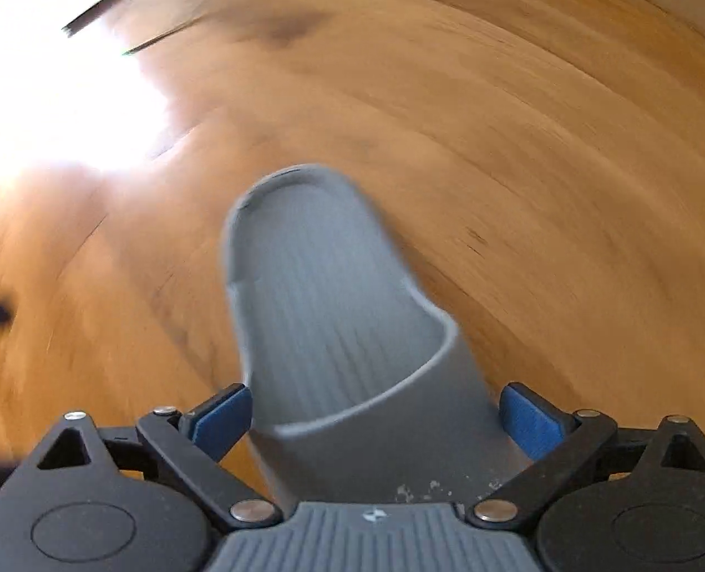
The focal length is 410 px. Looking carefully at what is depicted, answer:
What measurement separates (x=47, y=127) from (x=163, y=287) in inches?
13.49

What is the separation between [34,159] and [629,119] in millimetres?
545

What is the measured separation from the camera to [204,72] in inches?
11.95

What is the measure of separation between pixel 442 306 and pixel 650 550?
0.15 meters

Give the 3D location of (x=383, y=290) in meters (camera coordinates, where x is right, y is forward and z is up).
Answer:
(0.011, 0.150, -0.001)

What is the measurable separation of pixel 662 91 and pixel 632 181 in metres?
0.10

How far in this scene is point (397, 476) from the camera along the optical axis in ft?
0.39

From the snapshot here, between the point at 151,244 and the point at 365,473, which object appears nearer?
the point at 365,473

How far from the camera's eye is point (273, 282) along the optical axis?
162 mm

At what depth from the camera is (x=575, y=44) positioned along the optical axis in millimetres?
233

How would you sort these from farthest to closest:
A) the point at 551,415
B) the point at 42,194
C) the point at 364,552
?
the point at 42,194, the point at 551,415, the point at 364,552

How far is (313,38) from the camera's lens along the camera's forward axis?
0.947 ft

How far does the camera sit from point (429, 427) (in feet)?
0.41

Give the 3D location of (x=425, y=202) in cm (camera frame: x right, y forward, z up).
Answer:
(3.8, 20.9, 4.4)

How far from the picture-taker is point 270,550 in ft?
0.15

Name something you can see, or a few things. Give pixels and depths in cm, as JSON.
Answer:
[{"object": "grey slipper", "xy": [336, 331], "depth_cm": 14.9}]

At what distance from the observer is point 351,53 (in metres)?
0.27

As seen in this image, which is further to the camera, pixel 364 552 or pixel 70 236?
pixel 70 236
